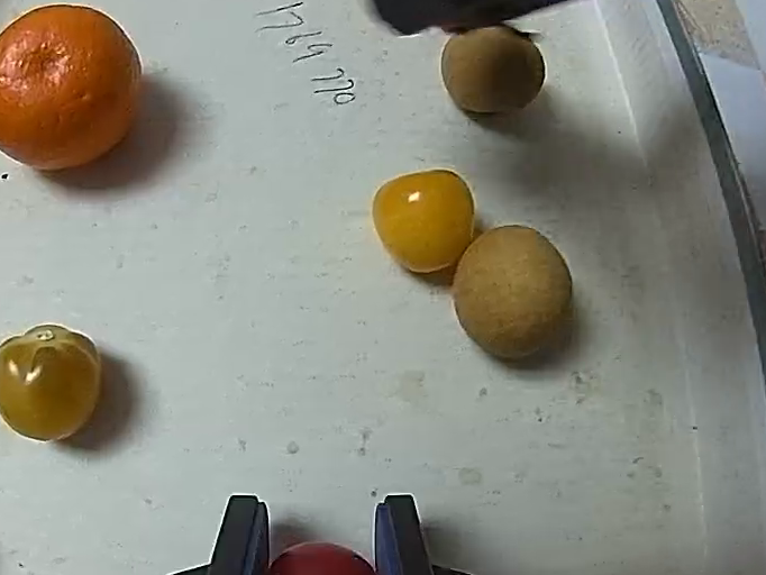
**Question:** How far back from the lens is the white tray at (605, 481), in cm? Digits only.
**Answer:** 14.3

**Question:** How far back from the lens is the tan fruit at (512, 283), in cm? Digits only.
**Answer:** 13.0

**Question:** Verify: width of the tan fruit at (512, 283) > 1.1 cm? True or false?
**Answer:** True.

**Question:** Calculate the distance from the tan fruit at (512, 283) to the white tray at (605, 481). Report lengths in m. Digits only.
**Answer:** 0.051

